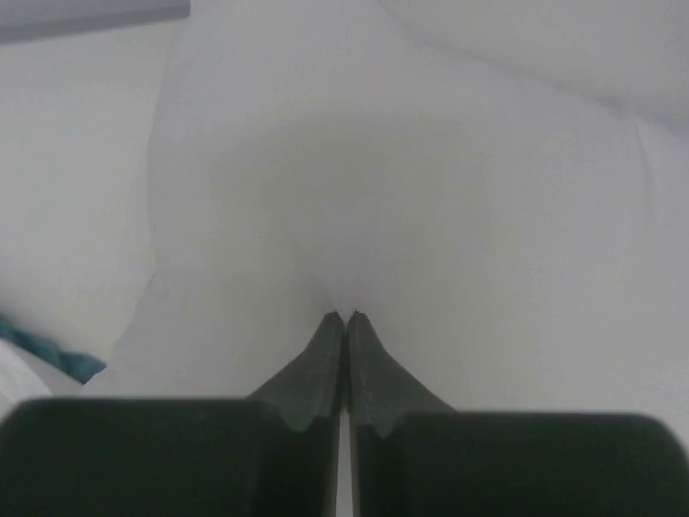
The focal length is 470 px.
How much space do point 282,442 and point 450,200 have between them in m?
0.344

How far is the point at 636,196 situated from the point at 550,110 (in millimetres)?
103

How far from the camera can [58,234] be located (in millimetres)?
483

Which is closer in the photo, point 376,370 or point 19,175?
point 376,370

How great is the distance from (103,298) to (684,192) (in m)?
0.544

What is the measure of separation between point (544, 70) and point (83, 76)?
0.476 metres

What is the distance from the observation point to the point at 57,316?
1.541ft

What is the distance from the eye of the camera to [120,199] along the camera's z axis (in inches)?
19.00

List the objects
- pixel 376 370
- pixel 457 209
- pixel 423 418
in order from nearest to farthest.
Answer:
pixel 423 418, pixel 376 370, pixel 457 209

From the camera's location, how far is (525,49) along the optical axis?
469 millimetres

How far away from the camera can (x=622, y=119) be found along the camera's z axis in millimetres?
412

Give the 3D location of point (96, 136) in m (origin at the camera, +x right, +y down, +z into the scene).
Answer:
(-0.259, -0.128, 0.496)

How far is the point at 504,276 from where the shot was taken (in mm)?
376

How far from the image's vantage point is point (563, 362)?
1.214 feet

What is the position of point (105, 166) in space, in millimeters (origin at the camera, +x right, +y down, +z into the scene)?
(-248, -96, 490)

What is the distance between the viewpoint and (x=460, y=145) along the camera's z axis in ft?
1.212

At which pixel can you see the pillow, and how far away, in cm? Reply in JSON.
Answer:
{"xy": [442, 170], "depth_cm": 36.7}

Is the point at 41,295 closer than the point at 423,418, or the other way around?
the point at 423,418
